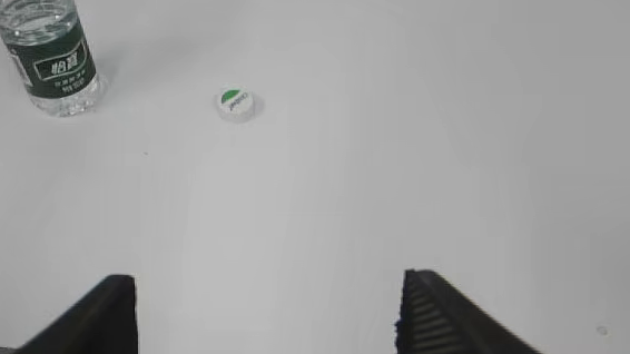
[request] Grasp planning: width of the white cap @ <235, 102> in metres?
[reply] 0.030
